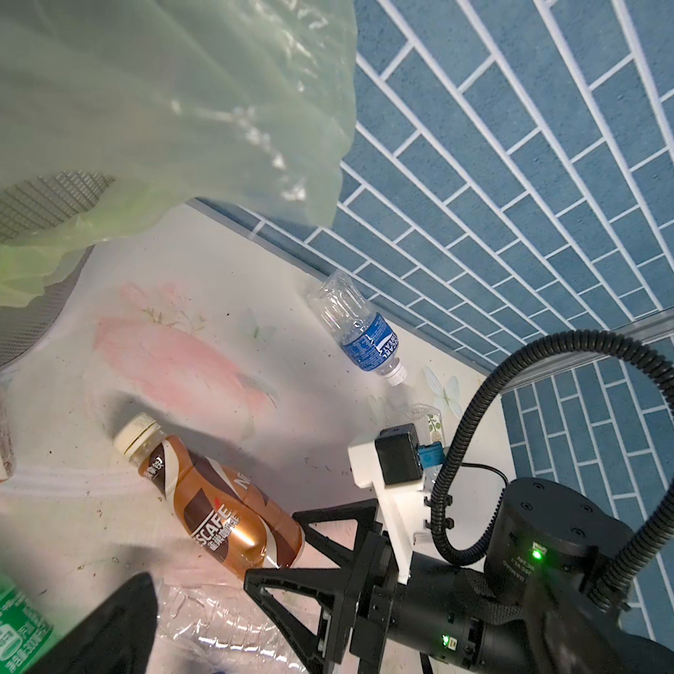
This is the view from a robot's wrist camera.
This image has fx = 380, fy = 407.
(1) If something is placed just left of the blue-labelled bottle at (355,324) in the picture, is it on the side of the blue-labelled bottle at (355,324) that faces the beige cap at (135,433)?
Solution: yes
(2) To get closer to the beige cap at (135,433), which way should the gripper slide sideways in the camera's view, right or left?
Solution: left
